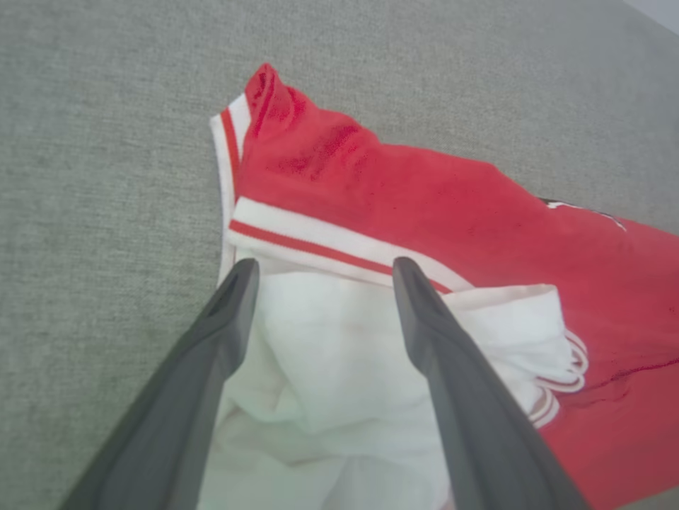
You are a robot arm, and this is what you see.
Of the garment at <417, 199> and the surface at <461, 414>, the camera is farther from the garment at <417, 199>.
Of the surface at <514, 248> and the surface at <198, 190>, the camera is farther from the surface at <514, 248>.
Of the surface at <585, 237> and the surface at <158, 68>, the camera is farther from the surface at <585, 237>.
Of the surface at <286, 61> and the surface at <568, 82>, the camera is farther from the surface at <568, 82>.
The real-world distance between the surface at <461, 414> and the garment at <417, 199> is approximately 10.8 centimeters.
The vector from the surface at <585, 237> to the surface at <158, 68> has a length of 22.1 centimeters.
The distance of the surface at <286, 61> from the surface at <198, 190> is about 7.9 centimeters.
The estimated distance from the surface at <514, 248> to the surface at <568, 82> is 15.7 centimeters.
